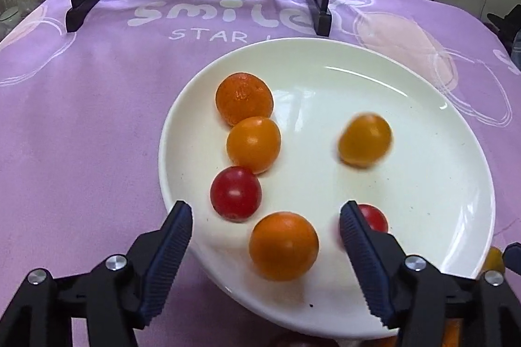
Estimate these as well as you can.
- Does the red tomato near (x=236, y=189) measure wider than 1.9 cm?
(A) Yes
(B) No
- A
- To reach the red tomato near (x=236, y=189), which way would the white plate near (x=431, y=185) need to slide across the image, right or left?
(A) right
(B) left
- B
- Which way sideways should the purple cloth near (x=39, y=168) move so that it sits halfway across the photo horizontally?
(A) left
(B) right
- B
